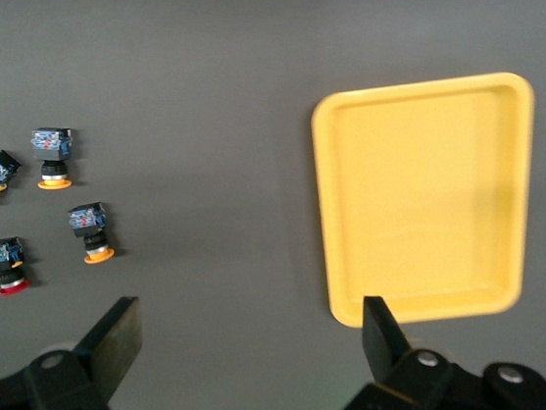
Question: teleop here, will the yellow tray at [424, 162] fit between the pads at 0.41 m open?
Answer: yes

